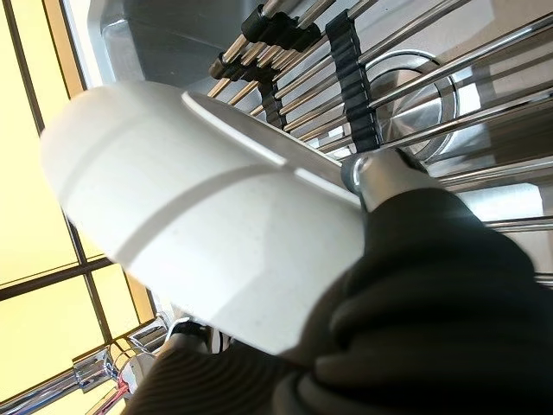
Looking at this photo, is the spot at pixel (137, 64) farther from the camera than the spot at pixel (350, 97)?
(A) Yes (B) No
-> (A) Yes
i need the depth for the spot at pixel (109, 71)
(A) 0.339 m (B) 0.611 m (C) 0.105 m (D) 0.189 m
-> (A) 0.339 m
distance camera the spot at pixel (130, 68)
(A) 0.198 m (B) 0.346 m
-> (B) 0.346 m
